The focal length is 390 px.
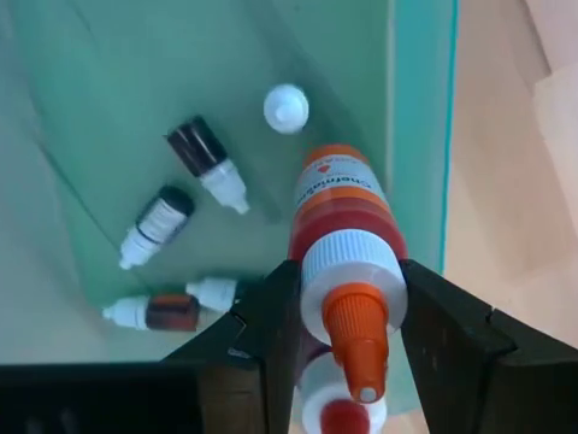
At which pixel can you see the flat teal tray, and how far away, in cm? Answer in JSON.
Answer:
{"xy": [81, 144], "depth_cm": 20.0}

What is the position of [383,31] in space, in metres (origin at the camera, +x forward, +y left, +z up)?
(0.174, -0.043, 0.084)

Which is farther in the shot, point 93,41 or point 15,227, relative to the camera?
point 15,227

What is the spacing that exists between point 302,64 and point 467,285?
0.15 meters

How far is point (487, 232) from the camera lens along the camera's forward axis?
201 mm

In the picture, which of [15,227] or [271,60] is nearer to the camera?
[271,60]

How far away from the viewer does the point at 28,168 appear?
20.5cm

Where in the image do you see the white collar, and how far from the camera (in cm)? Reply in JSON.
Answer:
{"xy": [352, 268], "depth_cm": 9.0}

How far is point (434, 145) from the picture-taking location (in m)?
0.19

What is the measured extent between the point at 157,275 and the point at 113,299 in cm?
3.1

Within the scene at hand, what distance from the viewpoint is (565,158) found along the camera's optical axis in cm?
18.6

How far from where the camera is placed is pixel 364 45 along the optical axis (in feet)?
0.58

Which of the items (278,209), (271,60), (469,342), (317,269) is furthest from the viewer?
(278,209)

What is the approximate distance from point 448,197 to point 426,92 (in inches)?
2.13

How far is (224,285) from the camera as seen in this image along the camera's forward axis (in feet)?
0.68

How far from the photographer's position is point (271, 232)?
0.685ft

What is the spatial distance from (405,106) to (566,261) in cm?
12.6

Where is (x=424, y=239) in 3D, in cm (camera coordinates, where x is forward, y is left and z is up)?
(20.5, -7.3, -1.2)

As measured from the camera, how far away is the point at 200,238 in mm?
212
